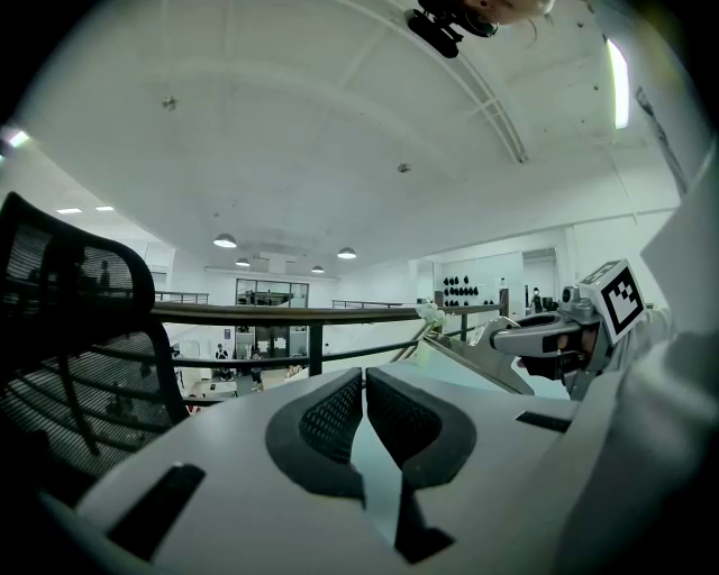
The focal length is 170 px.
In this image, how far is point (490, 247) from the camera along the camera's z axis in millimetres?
3832

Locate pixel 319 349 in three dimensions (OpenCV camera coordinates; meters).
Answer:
(-0.181, 0.288, 0.724)

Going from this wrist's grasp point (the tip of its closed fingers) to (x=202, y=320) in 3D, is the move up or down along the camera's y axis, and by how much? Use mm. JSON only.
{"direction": "down", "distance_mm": 73}

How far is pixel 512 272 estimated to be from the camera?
11.118 feet

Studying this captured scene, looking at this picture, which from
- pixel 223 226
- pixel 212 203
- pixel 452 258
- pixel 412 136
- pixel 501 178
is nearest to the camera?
pixel 412 136

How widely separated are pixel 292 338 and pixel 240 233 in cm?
415.2

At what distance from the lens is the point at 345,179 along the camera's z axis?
9.435 feet

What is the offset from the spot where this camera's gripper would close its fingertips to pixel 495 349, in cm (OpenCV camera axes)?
(15.6, 2.4, 5.5)

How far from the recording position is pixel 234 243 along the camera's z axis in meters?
2.85

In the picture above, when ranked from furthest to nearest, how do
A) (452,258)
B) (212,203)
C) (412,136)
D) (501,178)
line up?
1. (452,258)
2. (212,203)
3. (501,178)
4. (412,136)

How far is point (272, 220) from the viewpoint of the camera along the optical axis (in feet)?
12.66

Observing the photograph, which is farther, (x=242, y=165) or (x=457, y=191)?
(x=457, y=191)

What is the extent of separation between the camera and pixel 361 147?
7.316 feet

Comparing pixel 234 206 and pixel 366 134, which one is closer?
pixel 366 134

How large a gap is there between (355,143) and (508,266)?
4.40 m

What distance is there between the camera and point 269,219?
12.374 feet

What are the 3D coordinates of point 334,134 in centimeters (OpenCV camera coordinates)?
(-37.8, -224.1, 198.9)

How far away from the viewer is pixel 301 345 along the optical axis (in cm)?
603.9

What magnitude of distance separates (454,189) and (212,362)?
4155 mm

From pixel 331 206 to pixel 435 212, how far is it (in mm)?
2293

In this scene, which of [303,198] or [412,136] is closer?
[412,136]

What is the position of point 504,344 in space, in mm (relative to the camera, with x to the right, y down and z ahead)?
(163, 66, 151)

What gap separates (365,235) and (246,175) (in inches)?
131.41

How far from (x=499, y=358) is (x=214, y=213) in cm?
473.8

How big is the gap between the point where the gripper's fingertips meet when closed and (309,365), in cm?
69.6

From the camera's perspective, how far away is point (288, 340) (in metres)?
6.04

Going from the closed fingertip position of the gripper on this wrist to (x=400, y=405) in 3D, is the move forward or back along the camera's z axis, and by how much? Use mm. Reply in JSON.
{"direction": "back", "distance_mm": 35}
